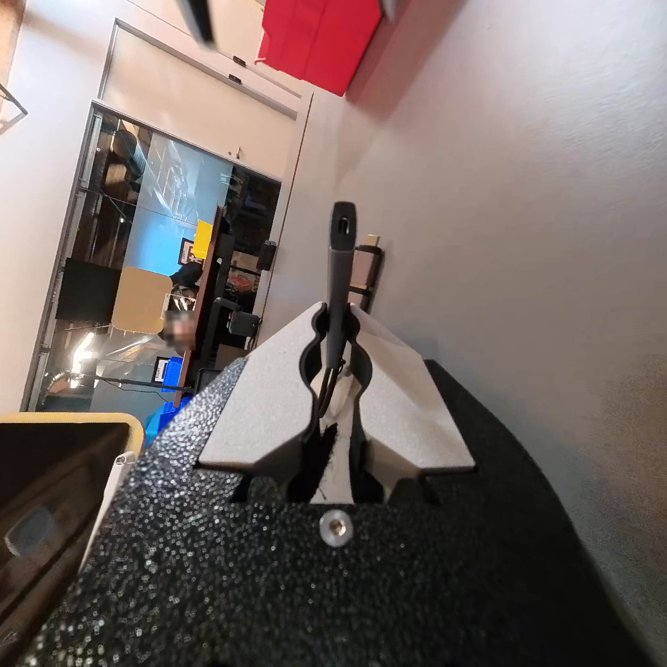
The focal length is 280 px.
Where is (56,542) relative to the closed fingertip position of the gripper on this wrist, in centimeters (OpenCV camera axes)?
(-36.1, 28.8, 21.2)

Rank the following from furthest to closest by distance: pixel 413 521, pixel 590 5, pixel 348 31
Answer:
1. pixel 348 31
2. pixel 590 5
3. pixel 413 521

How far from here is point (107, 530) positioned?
0.052 m

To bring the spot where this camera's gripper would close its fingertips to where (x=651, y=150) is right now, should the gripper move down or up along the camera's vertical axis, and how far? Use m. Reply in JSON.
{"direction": "up", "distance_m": 0.030}

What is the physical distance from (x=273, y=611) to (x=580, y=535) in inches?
2.90

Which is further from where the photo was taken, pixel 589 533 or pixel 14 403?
pixel 14 403

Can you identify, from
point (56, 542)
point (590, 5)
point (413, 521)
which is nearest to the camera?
point (413, 521)

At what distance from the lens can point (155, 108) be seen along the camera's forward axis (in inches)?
130.80

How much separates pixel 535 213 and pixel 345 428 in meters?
0.144

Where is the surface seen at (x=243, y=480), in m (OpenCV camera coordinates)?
(-0.020, 0.032, 0.061)

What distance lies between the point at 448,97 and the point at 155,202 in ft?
13.896

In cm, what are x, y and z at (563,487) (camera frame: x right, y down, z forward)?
(5.9, 4.0, 7.2)

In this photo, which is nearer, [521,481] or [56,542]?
[521,481]

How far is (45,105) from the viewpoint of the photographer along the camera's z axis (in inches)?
114.85

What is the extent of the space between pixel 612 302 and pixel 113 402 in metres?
4.403

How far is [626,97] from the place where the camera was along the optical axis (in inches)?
3.04

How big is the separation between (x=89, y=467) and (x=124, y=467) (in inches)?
2.21

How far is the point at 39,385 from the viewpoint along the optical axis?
315.6 centimetres

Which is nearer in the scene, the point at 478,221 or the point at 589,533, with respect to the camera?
the point at 589,533

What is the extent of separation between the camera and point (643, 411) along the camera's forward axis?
2.45 inches

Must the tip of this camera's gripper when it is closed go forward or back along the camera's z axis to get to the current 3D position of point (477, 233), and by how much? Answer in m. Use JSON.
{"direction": "back", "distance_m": 0.037}

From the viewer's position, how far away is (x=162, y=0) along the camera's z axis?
3.237 meters

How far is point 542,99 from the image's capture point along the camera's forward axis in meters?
0.100

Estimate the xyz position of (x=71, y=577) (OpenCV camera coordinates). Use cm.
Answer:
(-32.7, 30.4, 34.9)

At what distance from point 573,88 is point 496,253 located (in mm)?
55

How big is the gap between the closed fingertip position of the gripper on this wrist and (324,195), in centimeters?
23.4

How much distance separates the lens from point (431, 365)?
9.3 centimetres
